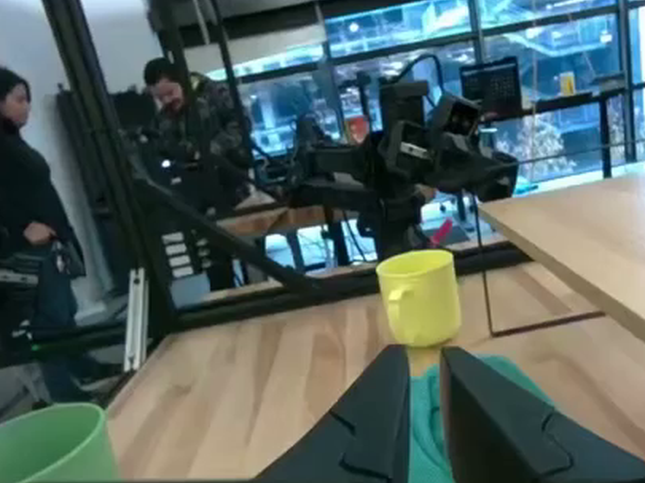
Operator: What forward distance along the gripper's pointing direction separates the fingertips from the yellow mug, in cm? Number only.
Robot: 40.9
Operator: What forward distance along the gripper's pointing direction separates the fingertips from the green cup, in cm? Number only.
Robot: 14.6
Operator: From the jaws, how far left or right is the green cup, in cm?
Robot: 20.8 to the left
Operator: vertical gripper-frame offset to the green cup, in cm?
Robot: 14.0 down
